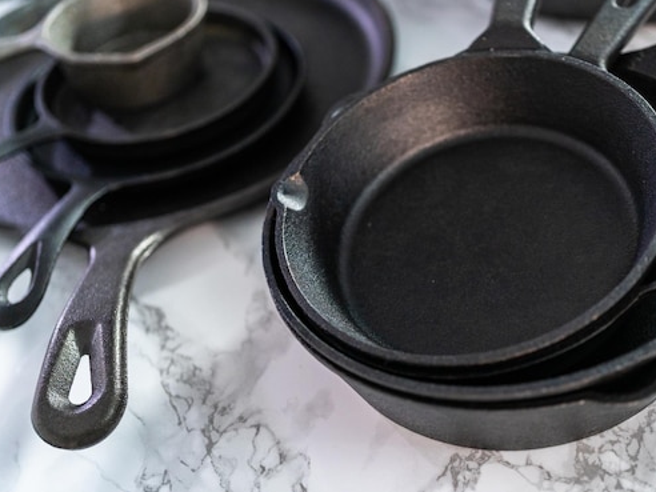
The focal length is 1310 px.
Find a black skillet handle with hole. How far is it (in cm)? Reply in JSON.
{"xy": [91, 340], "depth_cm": 54.2}
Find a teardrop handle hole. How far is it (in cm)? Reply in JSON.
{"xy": [82, 383], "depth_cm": 56.1}
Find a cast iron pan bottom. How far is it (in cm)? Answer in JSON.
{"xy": [476, 252], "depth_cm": 54.8}
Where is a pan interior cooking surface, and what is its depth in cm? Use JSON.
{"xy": [478, 211], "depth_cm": 56.7}
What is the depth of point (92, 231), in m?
0.606
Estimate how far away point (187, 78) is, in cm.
69.5
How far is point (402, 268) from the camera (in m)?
0.551
